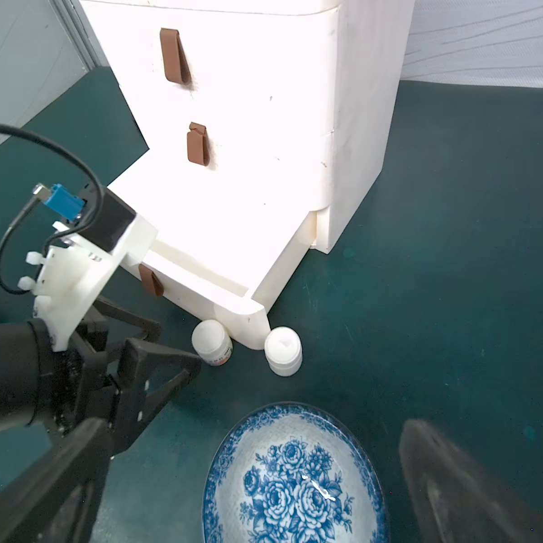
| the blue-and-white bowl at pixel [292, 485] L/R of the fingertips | Right |
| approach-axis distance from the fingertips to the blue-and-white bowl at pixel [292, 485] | 78mm |
